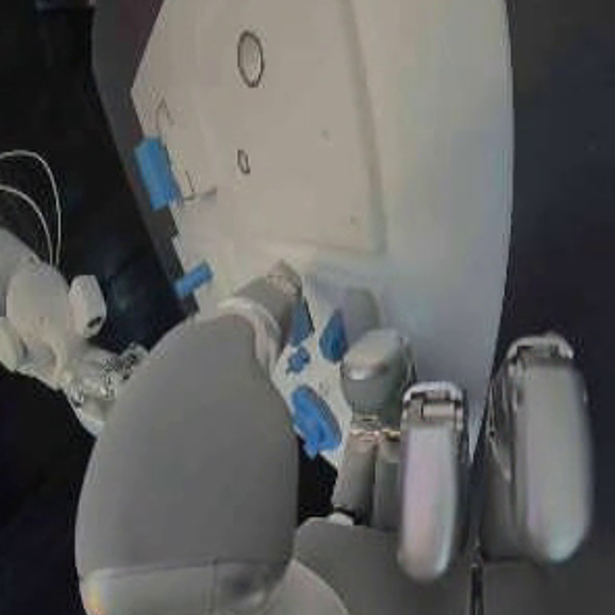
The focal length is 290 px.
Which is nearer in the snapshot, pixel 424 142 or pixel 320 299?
pixel 424 142

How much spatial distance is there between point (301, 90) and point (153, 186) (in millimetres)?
225

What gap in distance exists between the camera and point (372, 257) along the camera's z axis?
0.406 ft

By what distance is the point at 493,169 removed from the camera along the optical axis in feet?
0.235

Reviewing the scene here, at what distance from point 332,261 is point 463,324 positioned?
6.7 centimetres

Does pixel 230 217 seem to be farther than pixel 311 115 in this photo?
Yes

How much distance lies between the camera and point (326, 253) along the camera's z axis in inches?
5.58

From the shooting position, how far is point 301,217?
14.2cm

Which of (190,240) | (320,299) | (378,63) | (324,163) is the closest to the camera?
(378,63)

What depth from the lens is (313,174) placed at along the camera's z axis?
123mm

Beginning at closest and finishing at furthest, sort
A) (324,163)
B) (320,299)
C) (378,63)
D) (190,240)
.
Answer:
(378,63), (324,163), (320,299), (190,240)

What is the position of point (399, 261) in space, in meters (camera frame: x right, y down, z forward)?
(0.038, -0.016, 0.114)

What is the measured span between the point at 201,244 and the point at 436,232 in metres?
0.256

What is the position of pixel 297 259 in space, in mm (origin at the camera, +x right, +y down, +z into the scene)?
(-6, -22, 163)

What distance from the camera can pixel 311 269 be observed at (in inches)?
6.12

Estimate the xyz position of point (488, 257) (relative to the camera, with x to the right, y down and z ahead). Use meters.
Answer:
(0.060, -0.015, 0.083)

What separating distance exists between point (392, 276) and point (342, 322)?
34 millimetres

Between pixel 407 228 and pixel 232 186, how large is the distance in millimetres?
128

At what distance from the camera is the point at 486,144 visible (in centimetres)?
7.0

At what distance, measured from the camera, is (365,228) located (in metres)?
0.114

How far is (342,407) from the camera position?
0.686ft

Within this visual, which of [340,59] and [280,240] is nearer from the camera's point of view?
[340,59]

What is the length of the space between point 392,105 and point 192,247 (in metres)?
0.283
